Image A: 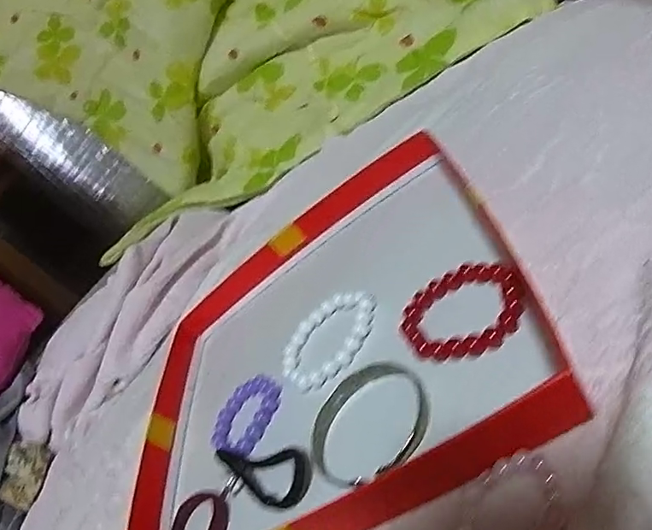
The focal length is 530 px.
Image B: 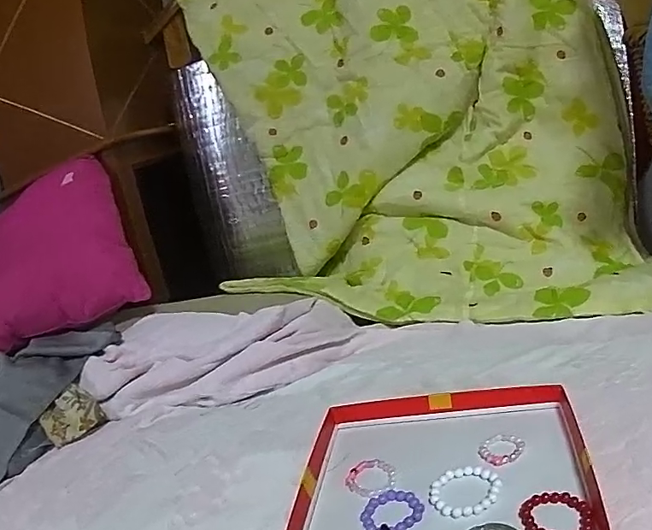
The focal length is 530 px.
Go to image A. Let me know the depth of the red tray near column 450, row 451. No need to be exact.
0.17 m.

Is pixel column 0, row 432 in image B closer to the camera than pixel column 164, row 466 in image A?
No.

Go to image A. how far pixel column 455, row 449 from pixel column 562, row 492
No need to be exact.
0.04 m.

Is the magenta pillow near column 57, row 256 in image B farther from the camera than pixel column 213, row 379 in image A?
Yes.

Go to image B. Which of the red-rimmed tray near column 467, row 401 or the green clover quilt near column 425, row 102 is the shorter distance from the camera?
The red-rimmed tray.

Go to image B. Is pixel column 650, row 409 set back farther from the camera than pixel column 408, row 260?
No.

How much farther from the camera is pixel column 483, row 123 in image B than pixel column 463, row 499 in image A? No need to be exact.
0.85 m.

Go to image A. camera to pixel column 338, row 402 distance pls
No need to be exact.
0.26 m.

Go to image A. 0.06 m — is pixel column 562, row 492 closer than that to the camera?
No.

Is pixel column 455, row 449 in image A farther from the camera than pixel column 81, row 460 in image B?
No.

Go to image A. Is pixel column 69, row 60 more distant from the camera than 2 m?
No.

